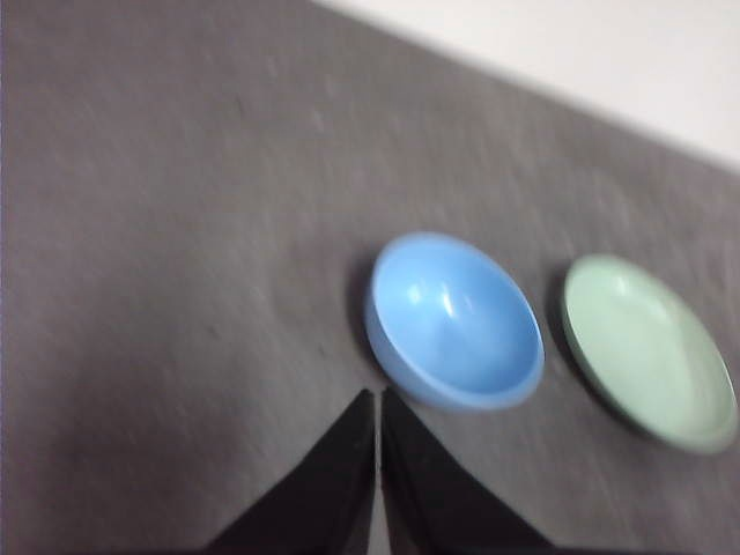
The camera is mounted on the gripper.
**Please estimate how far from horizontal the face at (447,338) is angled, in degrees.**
7°

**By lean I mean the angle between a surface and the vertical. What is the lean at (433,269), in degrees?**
31°

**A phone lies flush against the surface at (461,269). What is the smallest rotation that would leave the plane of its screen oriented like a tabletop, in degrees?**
63°

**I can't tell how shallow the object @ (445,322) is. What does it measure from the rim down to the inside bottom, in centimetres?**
4.7 centimeters

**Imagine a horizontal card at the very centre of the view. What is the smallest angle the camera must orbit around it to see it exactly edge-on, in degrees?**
46°

